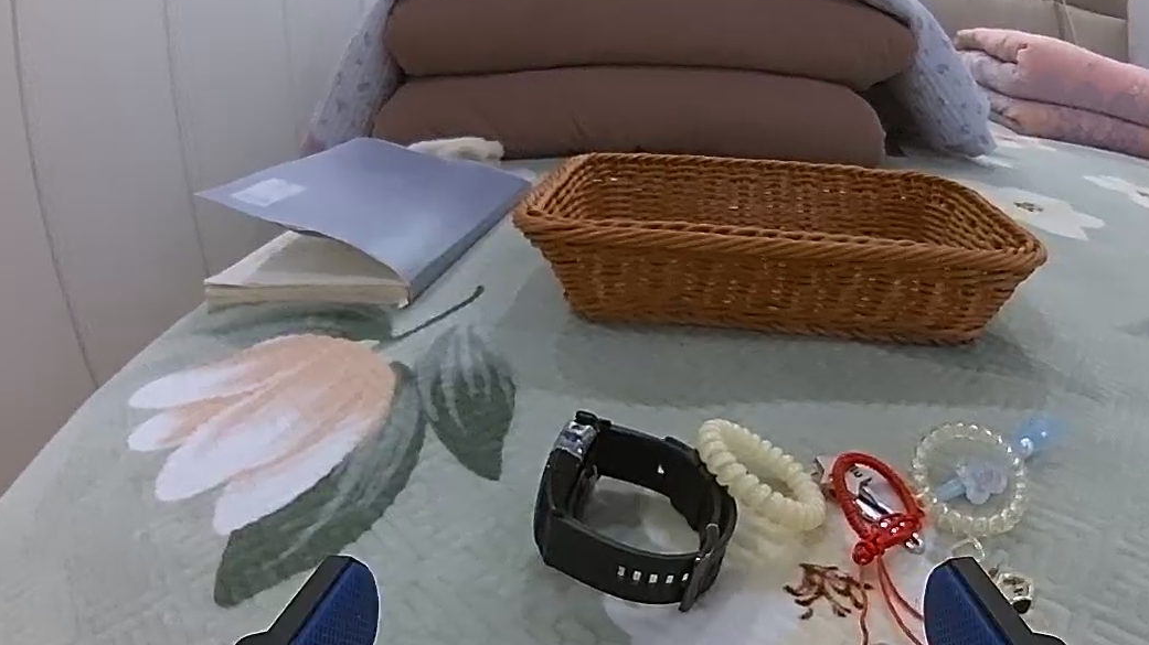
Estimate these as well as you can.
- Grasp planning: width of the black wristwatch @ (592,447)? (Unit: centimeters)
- 6.0 centimeters
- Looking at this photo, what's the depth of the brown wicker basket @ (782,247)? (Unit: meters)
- 0.311 meters
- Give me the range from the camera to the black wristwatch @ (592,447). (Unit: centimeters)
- 22.0 centimeters
